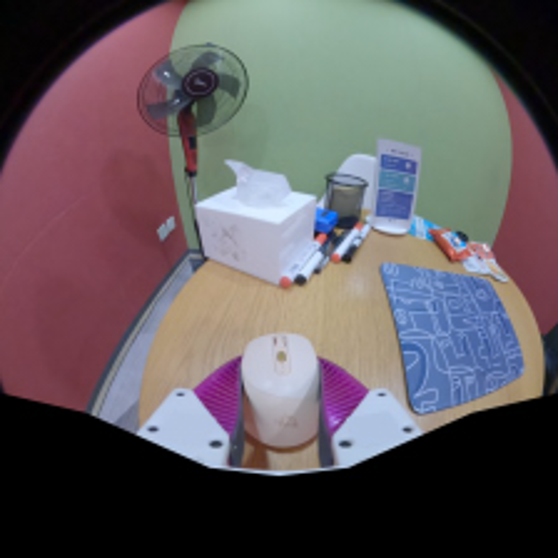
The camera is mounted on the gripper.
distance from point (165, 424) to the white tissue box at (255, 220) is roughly 0.226 metres
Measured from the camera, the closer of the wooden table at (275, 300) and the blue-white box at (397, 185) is the wooden table.
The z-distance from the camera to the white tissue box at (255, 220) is 0.250 metres.
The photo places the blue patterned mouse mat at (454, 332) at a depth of 0.217 metres.
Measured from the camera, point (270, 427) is 0.120 metres away.
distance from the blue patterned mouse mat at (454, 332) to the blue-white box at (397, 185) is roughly 0.300 metres
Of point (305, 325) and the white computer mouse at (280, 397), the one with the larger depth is point (305, 325).
